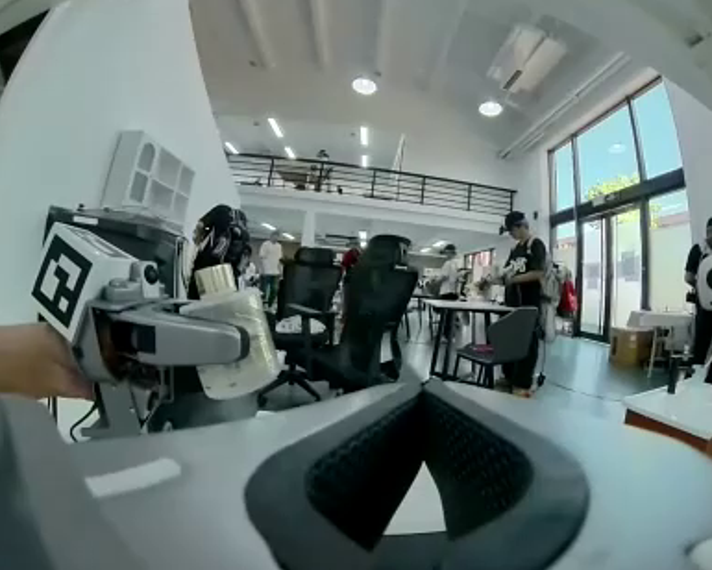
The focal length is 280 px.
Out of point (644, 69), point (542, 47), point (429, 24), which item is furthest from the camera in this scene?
point (429, 24)

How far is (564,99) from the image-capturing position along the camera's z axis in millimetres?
3542

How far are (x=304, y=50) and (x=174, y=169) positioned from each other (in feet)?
17.02

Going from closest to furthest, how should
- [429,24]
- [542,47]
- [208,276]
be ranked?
1. [208,276]
2. [542,47]
3. [429,24]

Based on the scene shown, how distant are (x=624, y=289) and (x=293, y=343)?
4887 mm

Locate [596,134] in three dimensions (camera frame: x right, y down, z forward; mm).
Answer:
(4511, -2855, 3562)

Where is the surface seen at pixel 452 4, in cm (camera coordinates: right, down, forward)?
(143.9, -506.3, 335.1)

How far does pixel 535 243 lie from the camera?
78.56 inches

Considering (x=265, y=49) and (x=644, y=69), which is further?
(x=265, y=49)

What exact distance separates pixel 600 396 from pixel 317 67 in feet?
27.10

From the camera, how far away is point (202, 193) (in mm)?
3266

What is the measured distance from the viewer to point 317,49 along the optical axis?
5300mm

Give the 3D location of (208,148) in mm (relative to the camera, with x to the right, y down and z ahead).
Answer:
(-1958, -1637, 3258)

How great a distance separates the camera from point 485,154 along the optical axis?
6179mm

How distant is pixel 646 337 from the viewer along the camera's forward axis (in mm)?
2267

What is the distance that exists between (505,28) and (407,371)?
6.03 meters

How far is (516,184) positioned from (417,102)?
11.099ft

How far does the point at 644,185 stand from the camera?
260.6 centimetres

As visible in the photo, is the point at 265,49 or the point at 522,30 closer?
the point at 522,30

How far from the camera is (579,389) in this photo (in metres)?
2.04

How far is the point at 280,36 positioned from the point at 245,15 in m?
0.97

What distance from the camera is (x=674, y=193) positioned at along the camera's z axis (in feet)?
7.07
